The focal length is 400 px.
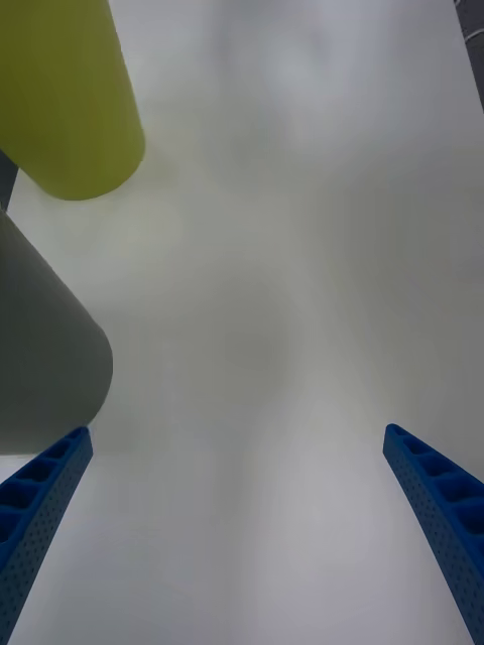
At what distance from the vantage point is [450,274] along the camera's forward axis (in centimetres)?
41.9

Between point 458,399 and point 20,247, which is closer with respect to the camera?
point 20,247

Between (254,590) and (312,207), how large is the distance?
39.4cm

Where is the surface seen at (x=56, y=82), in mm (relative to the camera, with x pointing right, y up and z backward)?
(-165, 218, -352)

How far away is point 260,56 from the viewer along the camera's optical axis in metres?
0.57

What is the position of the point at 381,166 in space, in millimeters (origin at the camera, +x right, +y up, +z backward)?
(172, 192, -479)

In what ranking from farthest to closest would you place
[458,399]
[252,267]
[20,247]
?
[252,267] → [458,399] → [20,247]

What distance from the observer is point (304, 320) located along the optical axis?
41.5 cm

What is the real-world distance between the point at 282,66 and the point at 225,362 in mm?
440

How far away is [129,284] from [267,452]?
0.24 metres

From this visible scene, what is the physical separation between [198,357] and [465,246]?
0.31 metres

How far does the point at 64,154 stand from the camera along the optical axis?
42.5 centimetres

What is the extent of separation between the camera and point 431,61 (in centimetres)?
53.4

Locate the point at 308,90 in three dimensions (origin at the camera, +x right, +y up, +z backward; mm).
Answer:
(92, 320, -536)

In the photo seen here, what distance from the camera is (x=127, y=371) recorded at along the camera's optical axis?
41.2 cm

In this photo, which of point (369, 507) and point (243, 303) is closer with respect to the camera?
point (369, 507)

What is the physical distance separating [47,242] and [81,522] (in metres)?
0.32

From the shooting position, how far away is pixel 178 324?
0.43 m

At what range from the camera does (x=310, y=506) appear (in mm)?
350

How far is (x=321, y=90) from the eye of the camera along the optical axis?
534mm

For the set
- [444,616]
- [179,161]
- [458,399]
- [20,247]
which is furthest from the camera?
[179,161]

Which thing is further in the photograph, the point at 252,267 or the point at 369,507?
the point at 252,267

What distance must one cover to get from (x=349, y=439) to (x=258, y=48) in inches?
21.93
